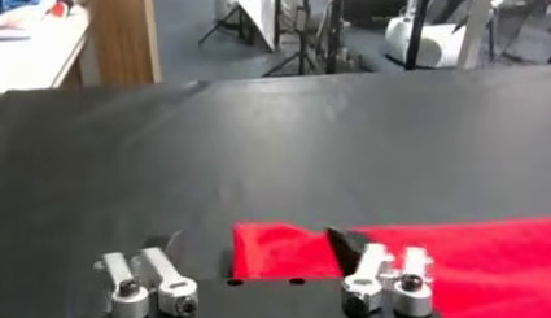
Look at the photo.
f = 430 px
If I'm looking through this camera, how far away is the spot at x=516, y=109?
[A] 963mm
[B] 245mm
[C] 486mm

C

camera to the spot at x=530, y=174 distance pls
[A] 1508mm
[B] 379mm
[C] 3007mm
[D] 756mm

B

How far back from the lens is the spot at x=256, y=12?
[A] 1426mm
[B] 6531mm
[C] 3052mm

C

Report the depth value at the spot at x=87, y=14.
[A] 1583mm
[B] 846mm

B

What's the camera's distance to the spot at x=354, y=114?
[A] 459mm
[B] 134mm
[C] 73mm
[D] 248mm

A

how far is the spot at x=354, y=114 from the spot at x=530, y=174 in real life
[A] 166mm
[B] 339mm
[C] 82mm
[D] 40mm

A

